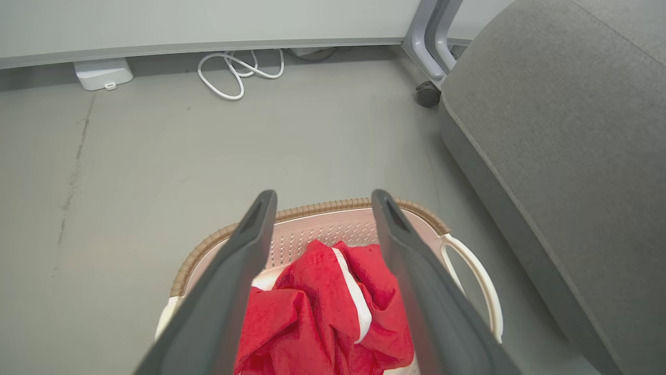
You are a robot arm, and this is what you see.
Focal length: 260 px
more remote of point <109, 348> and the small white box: The small white box
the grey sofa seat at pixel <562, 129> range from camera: 307mm
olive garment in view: Nope
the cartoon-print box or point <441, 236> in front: Cartoon-print box not found
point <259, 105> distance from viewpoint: 551mm
